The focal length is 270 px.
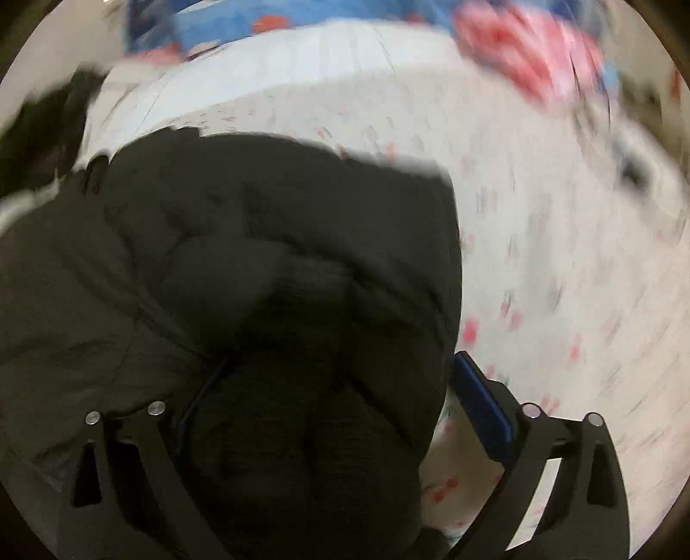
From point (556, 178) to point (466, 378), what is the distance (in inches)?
5.96

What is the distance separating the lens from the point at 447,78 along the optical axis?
0.221 m

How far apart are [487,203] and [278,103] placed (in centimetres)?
23.0

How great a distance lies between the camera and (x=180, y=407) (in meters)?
0.064

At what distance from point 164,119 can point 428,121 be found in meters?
0.363

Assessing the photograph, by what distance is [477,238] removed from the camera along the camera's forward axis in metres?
0.114

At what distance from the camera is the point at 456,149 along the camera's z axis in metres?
0.152

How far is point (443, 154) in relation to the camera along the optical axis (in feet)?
0.491

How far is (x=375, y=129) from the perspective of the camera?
0.171 meters

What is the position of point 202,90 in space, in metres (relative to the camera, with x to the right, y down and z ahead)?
(-0.220, -0.296, 0.292)

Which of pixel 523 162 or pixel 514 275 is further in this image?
pixel 523 162

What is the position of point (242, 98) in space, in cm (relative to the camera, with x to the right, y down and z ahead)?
(-12.5, -22.3, 25.4)

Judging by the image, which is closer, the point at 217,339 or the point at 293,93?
the point at 217,339

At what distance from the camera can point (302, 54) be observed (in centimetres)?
30.1

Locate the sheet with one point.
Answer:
[561,257]

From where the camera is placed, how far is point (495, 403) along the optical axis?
68 millimetres

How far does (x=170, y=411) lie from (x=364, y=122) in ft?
0.691

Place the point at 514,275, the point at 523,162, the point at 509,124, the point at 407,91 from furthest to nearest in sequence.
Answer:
1. the point at 407,91
2. the point at 509,124
3. the point at 523,162
4. the point at 514,275
